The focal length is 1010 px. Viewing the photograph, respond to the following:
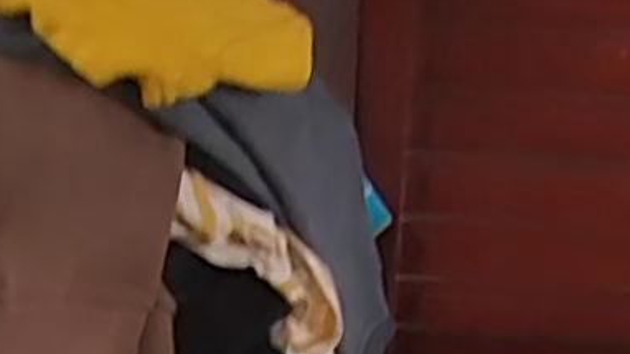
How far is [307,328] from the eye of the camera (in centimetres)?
63.3

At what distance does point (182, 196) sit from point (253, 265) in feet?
0.205

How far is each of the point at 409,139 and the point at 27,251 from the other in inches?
16.64

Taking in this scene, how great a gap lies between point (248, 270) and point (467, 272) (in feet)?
1.136

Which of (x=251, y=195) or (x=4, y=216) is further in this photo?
(x=251, y=195)

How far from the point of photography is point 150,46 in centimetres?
53.9

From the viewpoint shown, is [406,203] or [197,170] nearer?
[197,170]

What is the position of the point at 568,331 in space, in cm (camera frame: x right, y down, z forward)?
(22.8, 14.0, 93.7)

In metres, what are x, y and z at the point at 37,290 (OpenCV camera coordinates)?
(-0.144, 0.059, 0.518)

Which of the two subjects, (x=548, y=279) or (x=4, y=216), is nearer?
(x=4, y=216)

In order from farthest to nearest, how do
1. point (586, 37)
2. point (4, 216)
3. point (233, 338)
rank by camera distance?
point (586, 37) → point (233, 338) → point (4, 216)

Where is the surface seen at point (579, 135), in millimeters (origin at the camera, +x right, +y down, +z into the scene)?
(225, -35, 879)

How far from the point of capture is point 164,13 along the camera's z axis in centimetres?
55.9

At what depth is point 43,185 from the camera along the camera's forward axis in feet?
1.720

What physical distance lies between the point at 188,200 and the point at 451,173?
34.6 centimetres

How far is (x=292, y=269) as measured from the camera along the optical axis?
25.00 inches

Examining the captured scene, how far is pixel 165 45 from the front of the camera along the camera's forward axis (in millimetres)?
549

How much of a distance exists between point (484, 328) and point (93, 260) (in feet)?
1.633

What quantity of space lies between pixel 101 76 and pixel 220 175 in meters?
0.104

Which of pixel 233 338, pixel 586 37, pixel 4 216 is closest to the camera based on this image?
pixel 4 216

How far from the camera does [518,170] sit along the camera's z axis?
2.889 feet

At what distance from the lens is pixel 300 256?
0.636 metres

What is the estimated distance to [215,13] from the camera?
0.601 m
